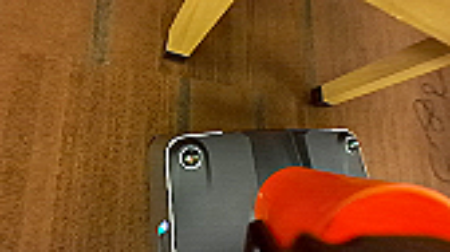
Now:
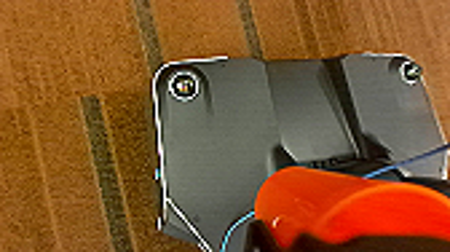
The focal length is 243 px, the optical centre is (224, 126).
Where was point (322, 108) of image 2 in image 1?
hidden
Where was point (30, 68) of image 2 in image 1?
[68, 75]
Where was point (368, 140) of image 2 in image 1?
hidden
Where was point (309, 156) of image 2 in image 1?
hidden
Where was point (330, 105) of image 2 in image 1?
hidden
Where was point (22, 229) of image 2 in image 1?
[7, 214]
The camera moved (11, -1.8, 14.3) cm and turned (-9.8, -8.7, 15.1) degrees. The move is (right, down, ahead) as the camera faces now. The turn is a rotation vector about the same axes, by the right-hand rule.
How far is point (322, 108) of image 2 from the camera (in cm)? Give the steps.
Match in image 1: hidden, so can't triangulate
Depth by eye ≈ 53.5 cm
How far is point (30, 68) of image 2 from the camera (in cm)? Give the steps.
Match in image 1: (68, 75)
Lens distortion: small
Corrected for the turn = (68, 75) rotated by (9.8, 8.7, -15.1) degrees = (99, 73)
Shift in x = 99 − 30 = 69 px
Pixels from centre = 99 − 224 = -125 px
Depth = (focal length × move right − pixels from centre × move ahead) ÷ shift = (243 × 11 − (-125) × 14.3) ÷ 69 = (2673 − (-1787.5)) ÷ 69 = 4460.5 ÷ 69 = 64.6 cm
